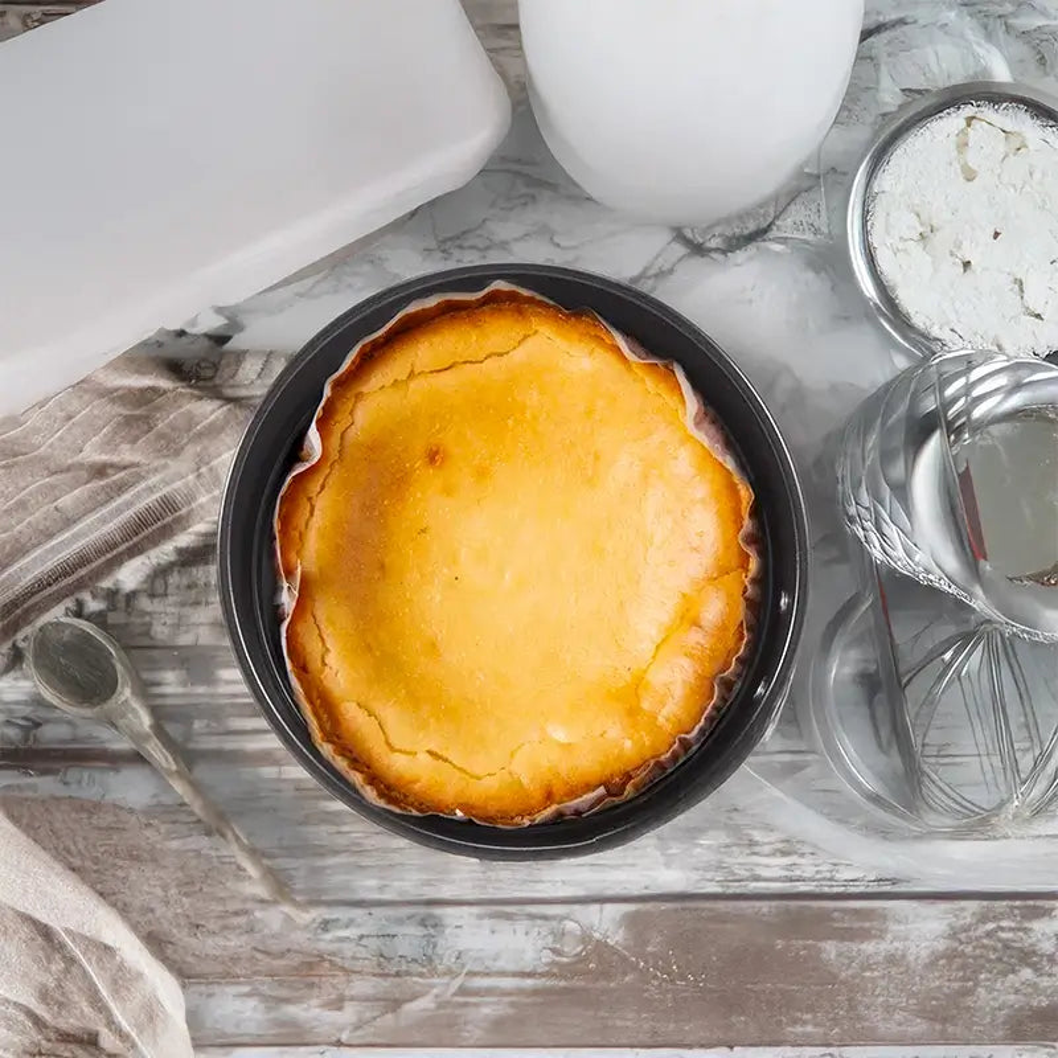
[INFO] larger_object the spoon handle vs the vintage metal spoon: The vintage metal spoon
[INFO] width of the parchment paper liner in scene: 19 cm
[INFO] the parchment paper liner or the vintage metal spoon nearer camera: The parchment paper liner
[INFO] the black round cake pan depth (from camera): 66 cm
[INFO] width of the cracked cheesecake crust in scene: 19 cm
